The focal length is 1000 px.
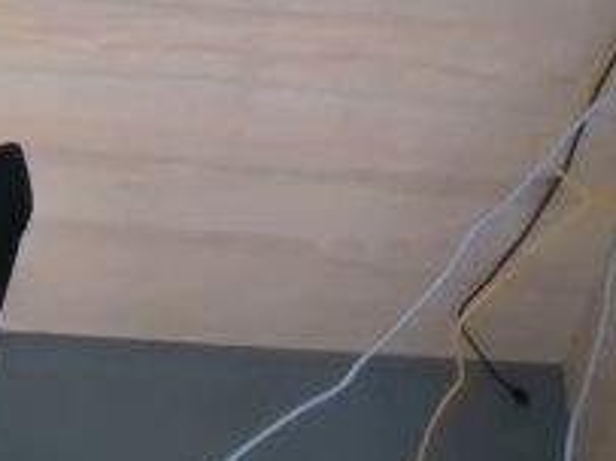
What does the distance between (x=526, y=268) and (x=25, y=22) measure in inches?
24.62

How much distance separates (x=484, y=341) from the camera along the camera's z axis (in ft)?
4.30

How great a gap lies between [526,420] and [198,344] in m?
0.44

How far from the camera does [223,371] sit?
133.3cm

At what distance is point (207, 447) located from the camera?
1267 mm

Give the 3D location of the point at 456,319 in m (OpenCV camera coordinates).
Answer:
(0.193, 0.116, 1.283)

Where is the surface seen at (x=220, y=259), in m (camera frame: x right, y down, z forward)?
(-0.102, 0.037, 1.239)

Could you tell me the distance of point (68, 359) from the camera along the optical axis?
1344mm

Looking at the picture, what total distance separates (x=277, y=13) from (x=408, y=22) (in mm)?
125

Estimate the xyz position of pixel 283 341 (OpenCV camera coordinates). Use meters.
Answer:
(-0.027, 0.149, 1.348)

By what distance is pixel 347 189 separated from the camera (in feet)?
3.73

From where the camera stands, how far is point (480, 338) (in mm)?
1305

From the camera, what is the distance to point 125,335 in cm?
136.2

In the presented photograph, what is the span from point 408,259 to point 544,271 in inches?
6.44

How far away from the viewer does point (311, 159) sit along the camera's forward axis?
110.7 centimetres

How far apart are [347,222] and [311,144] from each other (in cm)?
12.8

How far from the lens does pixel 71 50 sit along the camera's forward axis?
101.7cm

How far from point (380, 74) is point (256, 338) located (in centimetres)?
46.7
